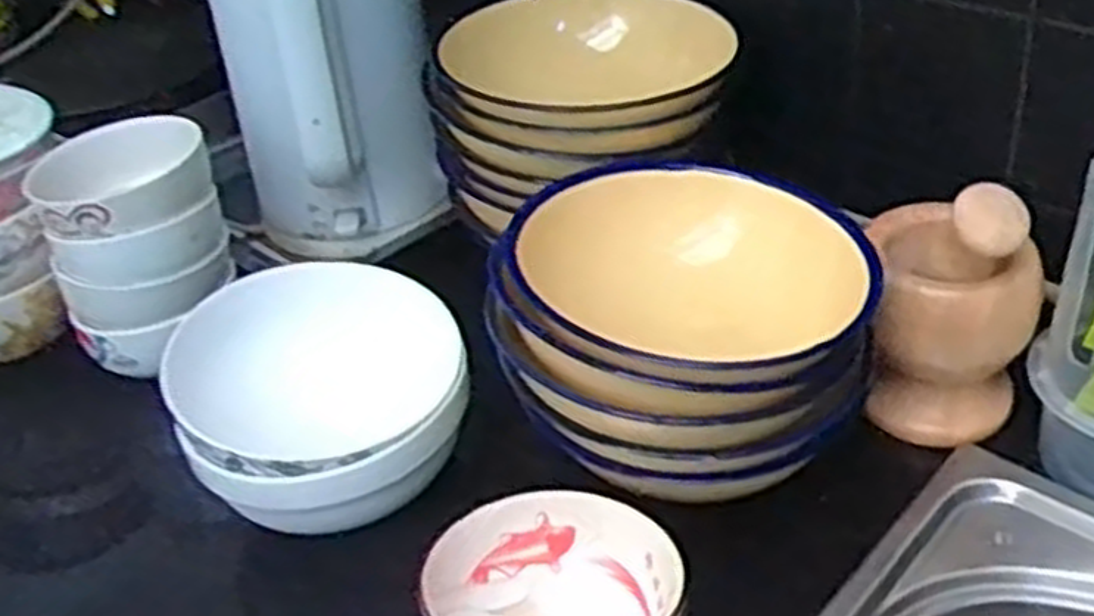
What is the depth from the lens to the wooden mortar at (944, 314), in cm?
62.0
